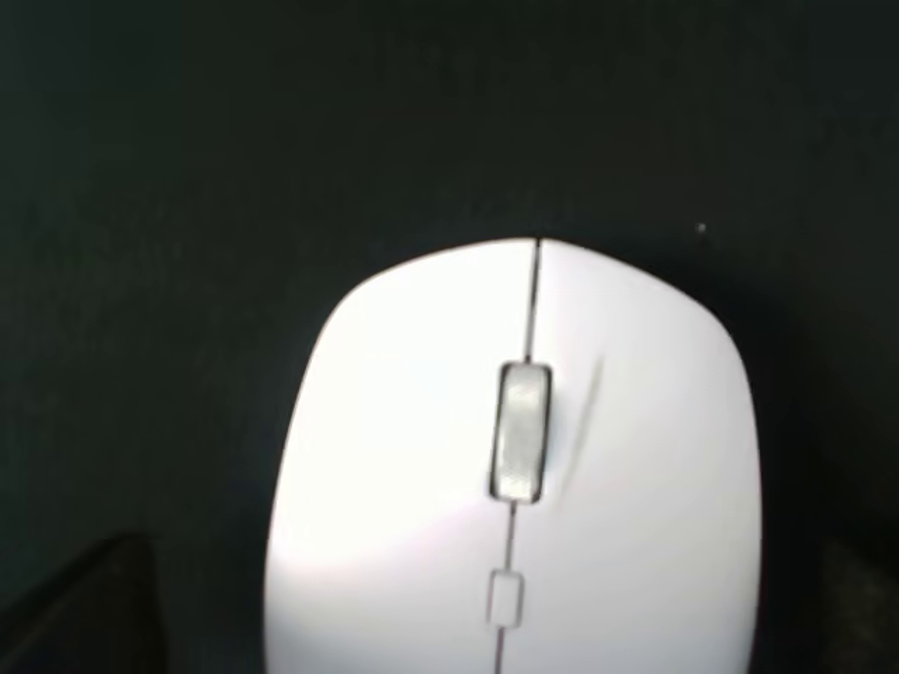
(1) From the camera, how far is the mouse at x=561, y=464? I need it in cm.
Solution: The depth is 11.1 centimeters.
(2) Identify whether the mouse at x=561, y=464 is left or right of the gripper in the image.
Solution: For the mouse at x=561, y=464, it's right.
